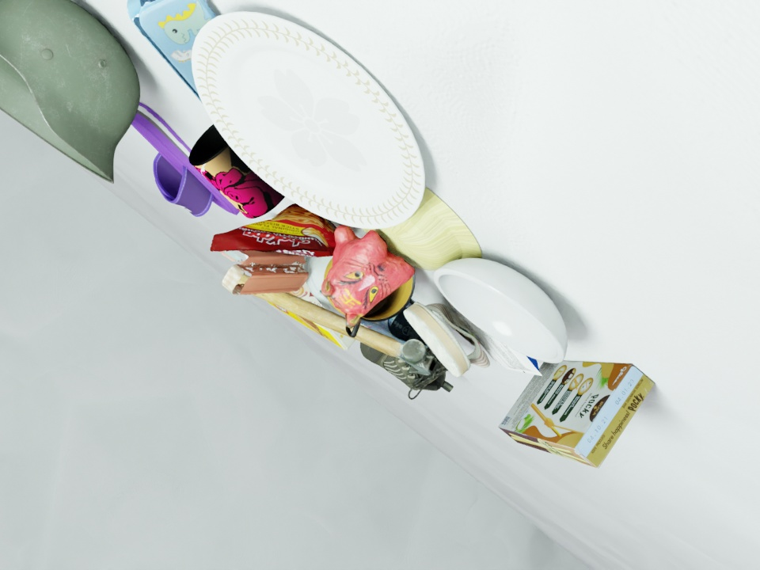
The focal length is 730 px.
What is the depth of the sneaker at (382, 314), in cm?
106.2
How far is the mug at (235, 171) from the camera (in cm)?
86.2
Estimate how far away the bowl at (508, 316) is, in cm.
71.4
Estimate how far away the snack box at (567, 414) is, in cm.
78.4
